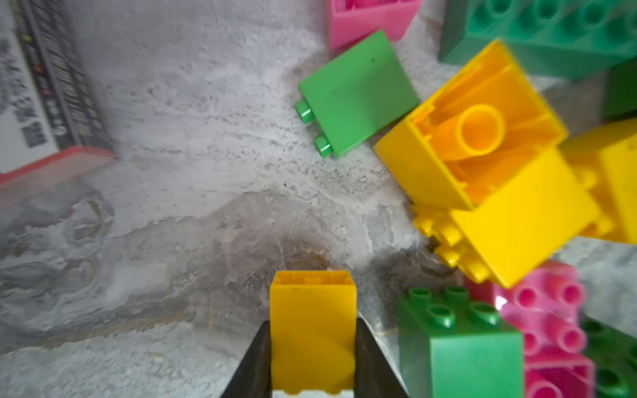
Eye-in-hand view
[request] From the camera, how far is the small yellow square plastic brick at (312,299)? Reply in plain English.
[reply] Roughly 3.2 in from the viewpoint.
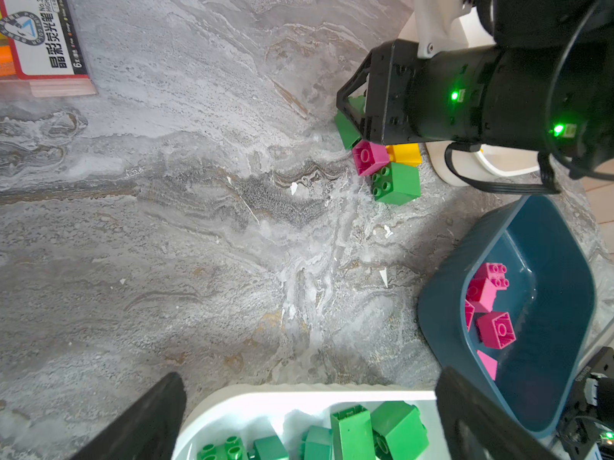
[request] From the camera, how far is the pink brick at (369,157)? Reply in plain English.
[reply] Roughly 11.0 in from the viewpoint.
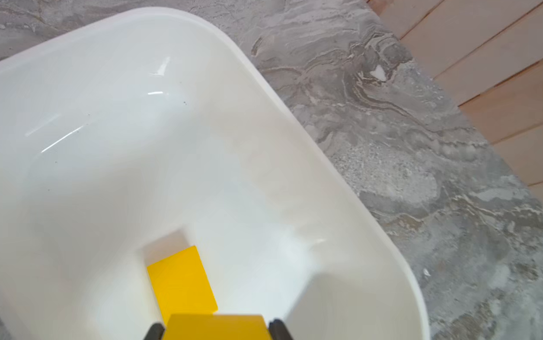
[request] From the camera, how far is the point at (296,134)? Reply in plain English.
[reply] Roughly 7.1 in from the viewpoint.
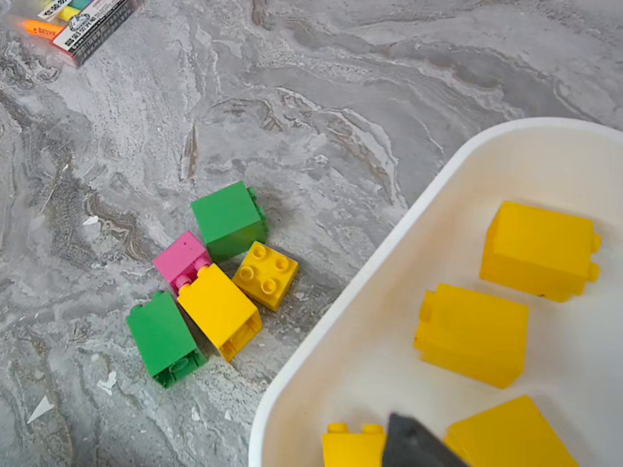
[request] From the camera, how far is the point at (108,363)? Reply in plain English.
[reply] Roughly 11.7 in from the viewpoint.
